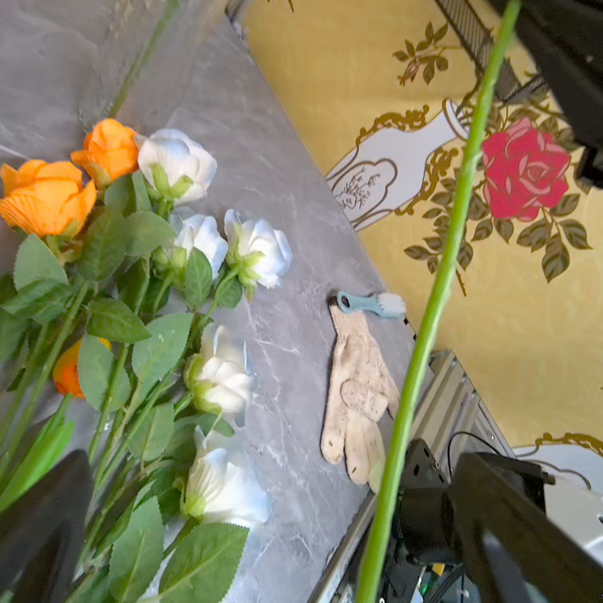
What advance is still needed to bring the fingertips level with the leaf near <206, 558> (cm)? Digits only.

6.5

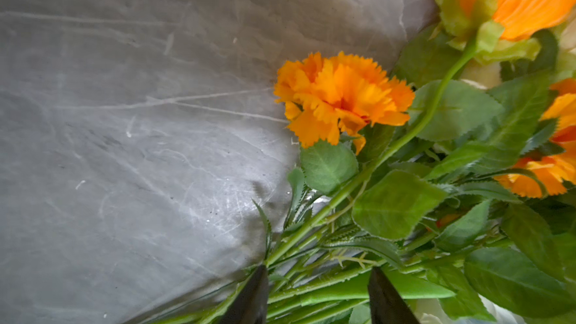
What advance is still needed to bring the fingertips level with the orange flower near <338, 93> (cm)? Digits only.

3.7

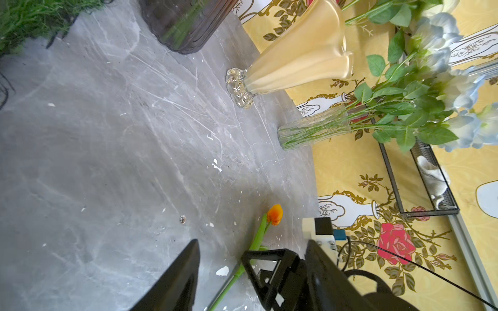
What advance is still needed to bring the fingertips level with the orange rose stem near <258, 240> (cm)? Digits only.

15.4

